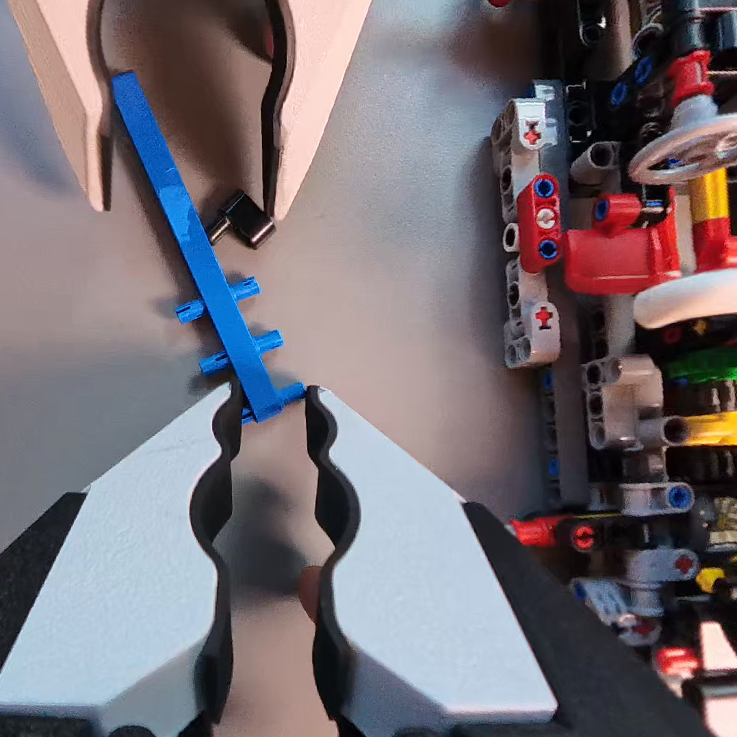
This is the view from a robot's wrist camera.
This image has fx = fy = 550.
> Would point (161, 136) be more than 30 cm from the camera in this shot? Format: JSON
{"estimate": false}
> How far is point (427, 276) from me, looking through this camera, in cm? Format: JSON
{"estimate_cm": 17.0}
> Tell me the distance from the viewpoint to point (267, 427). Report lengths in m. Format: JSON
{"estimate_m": 0.153}
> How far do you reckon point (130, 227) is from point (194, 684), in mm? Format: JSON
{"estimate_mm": 129}
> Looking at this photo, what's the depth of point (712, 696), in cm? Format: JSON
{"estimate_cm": 11.9}
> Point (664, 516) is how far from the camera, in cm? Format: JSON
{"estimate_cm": 15.0}
